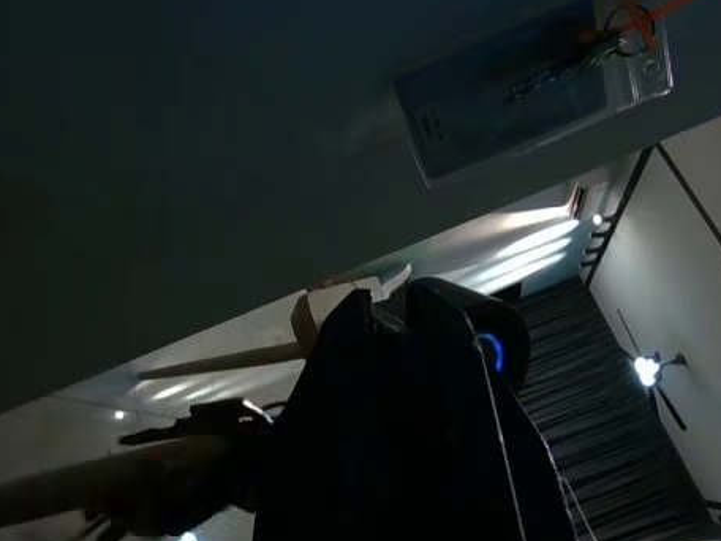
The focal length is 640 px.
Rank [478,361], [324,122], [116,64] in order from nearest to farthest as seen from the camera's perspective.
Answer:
1. [478,361]
2. [116,64]
3. [324,122]

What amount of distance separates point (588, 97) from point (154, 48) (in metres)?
0.179

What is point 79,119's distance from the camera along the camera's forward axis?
21.7cm

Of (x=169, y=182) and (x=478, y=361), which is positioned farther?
(x=169, y=182)

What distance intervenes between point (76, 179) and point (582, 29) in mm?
209

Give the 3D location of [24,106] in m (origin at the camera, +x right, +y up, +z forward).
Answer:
(-0.112, 0.054, 0.203)

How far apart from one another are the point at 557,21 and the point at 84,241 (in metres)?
0.226

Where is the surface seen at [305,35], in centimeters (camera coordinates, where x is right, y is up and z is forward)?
(-1.9, 8.3, 21.8)

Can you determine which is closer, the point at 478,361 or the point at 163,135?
the point at 478,361

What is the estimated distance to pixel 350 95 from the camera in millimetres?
258

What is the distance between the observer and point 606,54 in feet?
0.825

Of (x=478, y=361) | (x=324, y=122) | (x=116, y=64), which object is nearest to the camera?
(x=478, y=361)

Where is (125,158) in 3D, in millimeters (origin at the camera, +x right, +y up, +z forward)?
(-93, 44, 245)

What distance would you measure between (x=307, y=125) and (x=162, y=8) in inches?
3.52

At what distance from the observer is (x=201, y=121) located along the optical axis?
240 mm

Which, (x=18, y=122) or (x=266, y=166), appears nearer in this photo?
(x=18, y=122)

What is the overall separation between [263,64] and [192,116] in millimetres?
35

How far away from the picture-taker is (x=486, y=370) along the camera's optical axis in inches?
3.16

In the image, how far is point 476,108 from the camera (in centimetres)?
26.4

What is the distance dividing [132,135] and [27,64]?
51mm

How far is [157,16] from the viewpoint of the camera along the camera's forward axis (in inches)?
7.43

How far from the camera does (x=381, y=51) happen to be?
9.41 inches

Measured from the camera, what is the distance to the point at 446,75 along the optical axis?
0.830 ft
